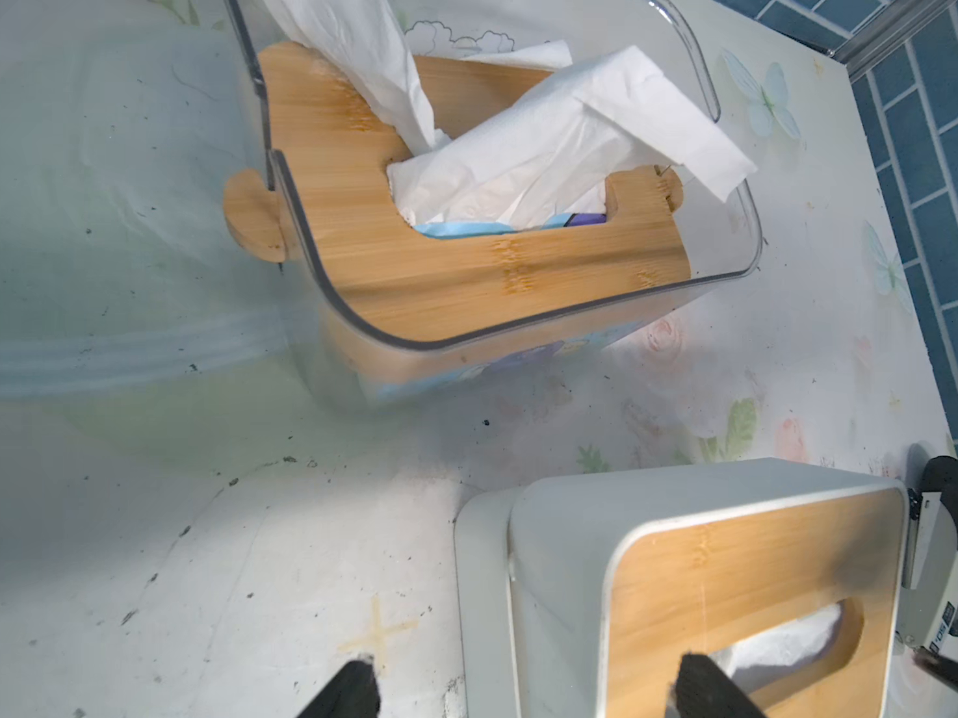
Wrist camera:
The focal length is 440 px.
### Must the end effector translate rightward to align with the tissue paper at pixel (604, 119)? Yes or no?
yes

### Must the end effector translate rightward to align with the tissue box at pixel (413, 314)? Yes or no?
no

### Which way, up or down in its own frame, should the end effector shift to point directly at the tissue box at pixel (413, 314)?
You'd move up.

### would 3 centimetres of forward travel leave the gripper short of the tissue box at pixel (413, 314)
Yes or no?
yes

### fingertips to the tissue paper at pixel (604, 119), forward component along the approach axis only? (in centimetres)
It's 8.8 centimetres.

